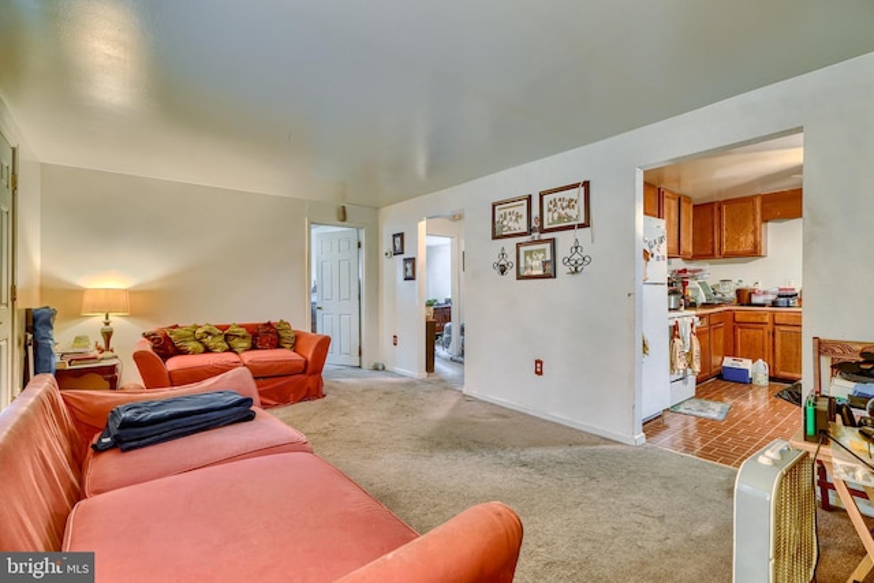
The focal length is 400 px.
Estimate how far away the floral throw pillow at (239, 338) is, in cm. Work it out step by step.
Edge pixels: (237, 324), (237, 353)
Real size ~ 29.9 cm
Apparent size = 353 - 324 = 29 px
Depth = focal length * real size / apparent size = 400 * 29.9 / 29 = 412.4 cm
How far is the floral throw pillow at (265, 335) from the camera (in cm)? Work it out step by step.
Edge pixels: (267, 321), (267, 349)
Real size ~ 30.3 cm
Apparent size = 349 - 321 = 28 px
Depth = focal length * real size / apparent size = 400 * 30.3 / 28 = 432.9 cm
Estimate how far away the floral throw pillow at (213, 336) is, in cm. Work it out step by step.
Edge pixels: (199, 325), (226, 351)
Real size ~ 37.9 cm
Apparent size = sqrt((226 - 199)**2 + (351 - 325)**2) = 37 px
Depth = focal length * real size / apparent size = 400 * 37.9 / 37 = 409.7 cm
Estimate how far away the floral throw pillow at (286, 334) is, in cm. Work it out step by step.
Edge pixels: (283, 319), (289, 349)
Real size ~ 33.7 cm
Apparent size = sqrt((289 - 283)**2 + (349 - 319)**2) = 31 px
Depth = focal length * real size / apparent size = 400 * 33.7 / 31 = 434.8 cm
